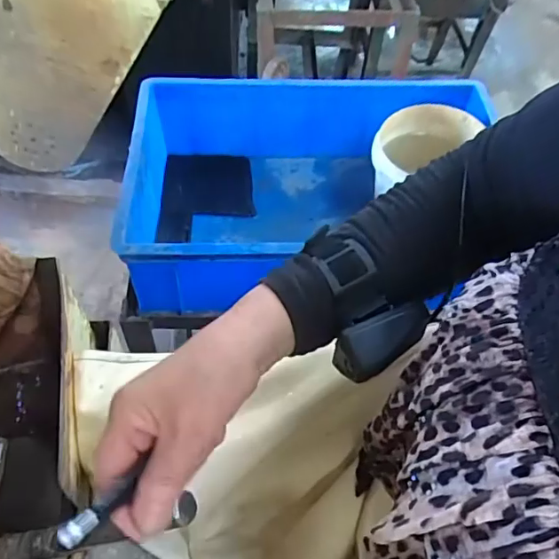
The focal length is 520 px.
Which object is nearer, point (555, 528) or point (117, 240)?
point (555, 528)

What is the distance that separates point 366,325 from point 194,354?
110 mm

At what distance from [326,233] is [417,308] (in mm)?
78

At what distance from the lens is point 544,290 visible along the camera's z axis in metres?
0.238

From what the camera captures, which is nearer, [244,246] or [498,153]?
[498,153]

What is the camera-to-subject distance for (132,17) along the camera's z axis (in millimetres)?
1098

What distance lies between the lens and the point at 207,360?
0.296 m

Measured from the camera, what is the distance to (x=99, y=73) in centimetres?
120.8

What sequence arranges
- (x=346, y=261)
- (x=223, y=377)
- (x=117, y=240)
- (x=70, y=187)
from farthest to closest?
(x=70, y=187) → (x=117, y=240) → (x=346, y=261) → (x=223, y=377)

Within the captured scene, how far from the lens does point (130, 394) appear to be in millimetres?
294

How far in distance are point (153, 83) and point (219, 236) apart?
9.42 inches

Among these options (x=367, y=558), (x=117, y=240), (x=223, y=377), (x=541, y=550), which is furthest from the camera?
(x=117, y=240)

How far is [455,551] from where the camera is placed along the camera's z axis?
204mm

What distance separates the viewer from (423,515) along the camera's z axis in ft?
0.692

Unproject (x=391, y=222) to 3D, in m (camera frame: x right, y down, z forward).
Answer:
(0.075, -0.038, 0.350)

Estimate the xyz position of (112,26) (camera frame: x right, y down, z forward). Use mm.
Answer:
(-354, -536, 1108)

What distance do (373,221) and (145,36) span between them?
1004 mm

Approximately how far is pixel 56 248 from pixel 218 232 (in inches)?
35.77

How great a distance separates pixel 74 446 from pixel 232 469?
0.419ft

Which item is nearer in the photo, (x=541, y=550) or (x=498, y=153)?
(x=541, y=550)

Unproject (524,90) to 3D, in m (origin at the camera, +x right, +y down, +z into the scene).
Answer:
(1.139, -0.875, 2.430)

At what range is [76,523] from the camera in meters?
0.257

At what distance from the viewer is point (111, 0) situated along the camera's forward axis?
1062 mm
